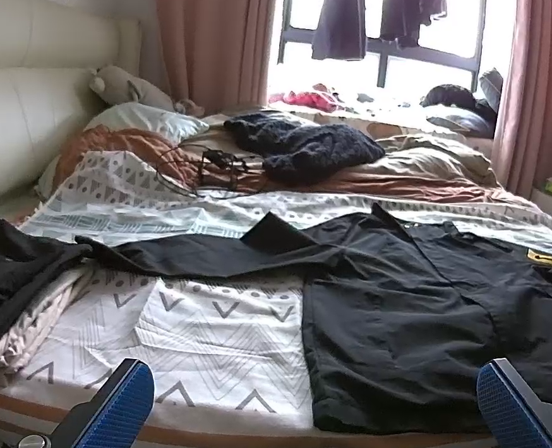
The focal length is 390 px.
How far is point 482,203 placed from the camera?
1167mm

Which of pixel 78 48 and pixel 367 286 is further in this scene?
pixel 78 48

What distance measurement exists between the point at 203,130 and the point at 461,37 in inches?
93.24

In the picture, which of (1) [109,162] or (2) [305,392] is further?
(1) [109,162]

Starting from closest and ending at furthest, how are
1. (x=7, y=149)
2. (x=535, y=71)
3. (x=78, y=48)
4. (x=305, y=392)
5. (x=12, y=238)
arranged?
(x=305, y=392) < (x=12, y=238) < (x=7, y=149) < (x=78, y=48) < (x=535, y=71)

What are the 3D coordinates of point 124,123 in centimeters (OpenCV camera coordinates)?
(-52.8, -35.0, 125.0)

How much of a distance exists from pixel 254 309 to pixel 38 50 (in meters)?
1.178

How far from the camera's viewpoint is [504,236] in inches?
37.75

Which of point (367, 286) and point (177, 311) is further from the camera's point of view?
point (367, 286)

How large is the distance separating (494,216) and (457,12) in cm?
230.4

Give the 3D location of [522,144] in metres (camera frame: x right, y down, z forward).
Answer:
(1.307, -0.449, 1.752)

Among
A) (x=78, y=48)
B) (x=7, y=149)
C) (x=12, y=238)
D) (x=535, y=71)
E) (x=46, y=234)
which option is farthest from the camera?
(x=535, y=71)

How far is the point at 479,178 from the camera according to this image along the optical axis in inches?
58.77

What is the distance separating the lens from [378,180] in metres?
1.266

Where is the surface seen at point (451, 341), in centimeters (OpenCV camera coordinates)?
(22.8, 15.3, 45.6)

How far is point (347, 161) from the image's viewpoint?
1292mm

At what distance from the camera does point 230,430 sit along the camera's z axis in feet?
1.071

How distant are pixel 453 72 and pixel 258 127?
2.048 meters

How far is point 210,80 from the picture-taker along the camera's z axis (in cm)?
185.5

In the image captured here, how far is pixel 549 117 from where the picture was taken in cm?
171.4

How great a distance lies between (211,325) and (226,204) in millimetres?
520

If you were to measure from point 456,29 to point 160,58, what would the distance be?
2.239 meters

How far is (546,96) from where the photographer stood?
1.676 m
